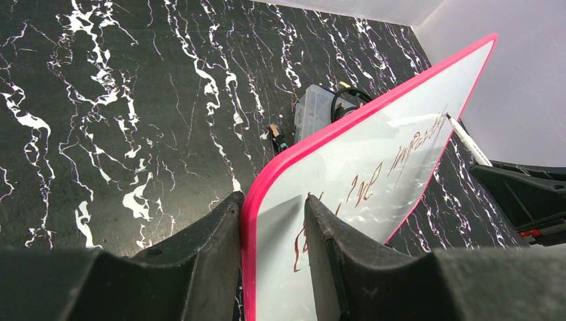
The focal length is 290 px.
- the point at 126,90 depth from viewpoint: 37 centimetres
- camera-to-point at 430,95 distance: 25 centimetres
- which farther the point at 58,233 vs the point at 321,137: The point at 58,233
- depth order the point at 281,155 vs the point at 490,18 - farther: The point at 490,18
